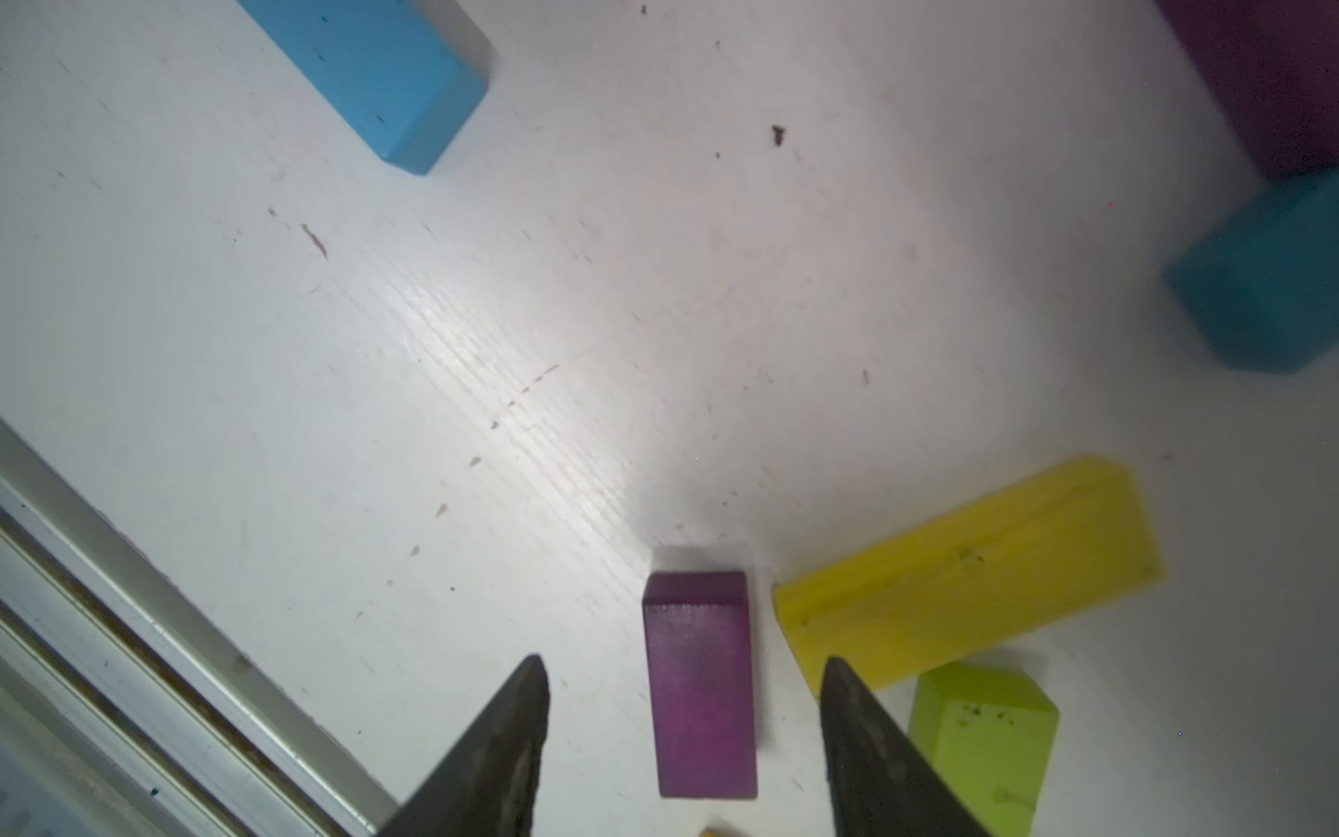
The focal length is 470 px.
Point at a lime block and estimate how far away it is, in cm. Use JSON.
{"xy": [978, 740], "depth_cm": 12.6}
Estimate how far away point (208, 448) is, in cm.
14.5
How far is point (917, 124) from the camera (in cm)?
11.1
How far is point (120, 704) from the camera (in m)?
0.164
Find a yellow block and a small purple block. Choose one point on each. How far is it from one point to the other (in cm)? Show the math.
Yellow block: at (962, 572), depth ≈ 11.7 cm
Small purple block: at (699, 680), depth ≈ 12.8 cm
Difference in the image plane ≈ 7.2 cm
Depth difference = 12.8 − 11.7 = 1.1 cm
Straight-line distance = √(difference in the image plane² + depth difference²) = √(7.2² + 1.1²) = 7.3 cm
